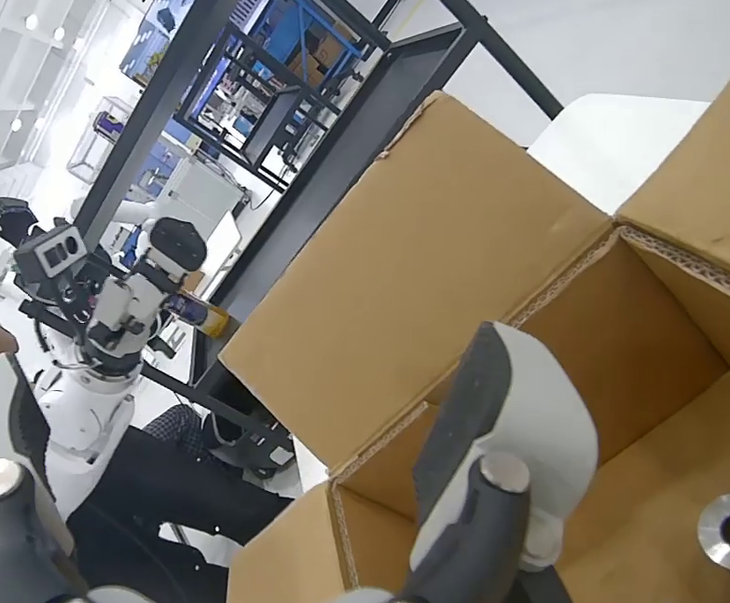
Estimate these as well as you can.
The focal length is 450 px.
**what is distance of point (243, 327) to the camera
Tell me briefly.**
Depth: 11.9 inches.

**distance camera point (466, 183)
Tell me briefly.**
Maybe 10.4 inches.

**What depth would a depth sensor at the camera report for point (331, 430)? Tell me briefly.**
The camera is 11.9 inches from point (331, 430).

